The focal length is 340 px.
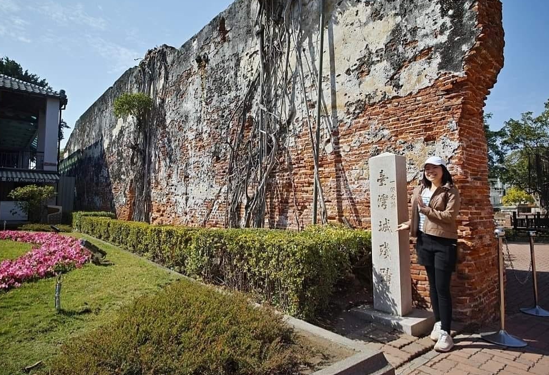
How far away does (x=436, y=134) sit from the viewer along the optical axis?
430 centimetres

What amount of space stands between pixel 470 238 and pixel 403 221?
0.80 meters

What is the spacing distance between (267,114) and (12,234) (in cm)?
867

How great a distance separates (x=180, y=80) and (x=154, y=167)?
10.1ft

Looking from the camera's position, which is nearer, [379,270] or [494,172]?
[379,270]

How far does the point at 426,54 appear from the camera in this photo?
4454 mm

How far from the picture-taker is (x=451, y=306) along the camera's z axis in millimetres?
3320

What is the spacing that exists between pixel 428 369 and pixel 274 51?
6.15 metres

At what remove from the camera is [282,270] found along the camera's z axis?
3.92 m

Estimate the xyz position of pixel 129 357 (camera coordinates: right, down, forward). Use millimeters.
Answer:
(-977, 1151, 2331)

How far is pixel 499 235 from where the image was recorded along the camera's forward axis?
3575 mm

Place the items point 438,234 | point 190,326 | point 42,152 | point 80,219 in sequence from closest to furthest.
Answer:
1. point 190,326
2. point 438,234
3. point 80,219
4. point 42,152

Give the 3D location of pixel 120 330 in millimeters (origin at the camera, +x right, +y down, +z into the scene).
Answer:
(-1175, 1090, 2636)

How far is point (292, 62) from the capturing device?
6.64 m

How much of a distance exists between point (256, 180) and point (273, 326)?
459cm

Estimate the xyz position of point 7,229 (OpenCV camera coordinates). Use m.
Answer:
(-9.44, 1.49, 12.17)

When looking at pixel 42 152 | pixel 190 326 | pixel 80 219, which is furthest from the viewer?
pixel 42 152

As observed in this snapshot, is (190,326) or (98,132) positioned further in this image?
(98,132)

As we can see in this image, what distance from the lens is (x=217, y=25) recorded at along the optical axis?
8.87 m

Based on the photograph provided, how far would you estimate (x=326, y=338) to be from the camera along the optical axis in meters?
3.07

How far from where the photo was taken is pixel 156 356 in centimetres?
236

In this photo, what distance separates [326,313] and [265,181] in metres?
3.37

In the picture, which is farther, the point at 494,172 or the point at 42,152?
the point at 494,172
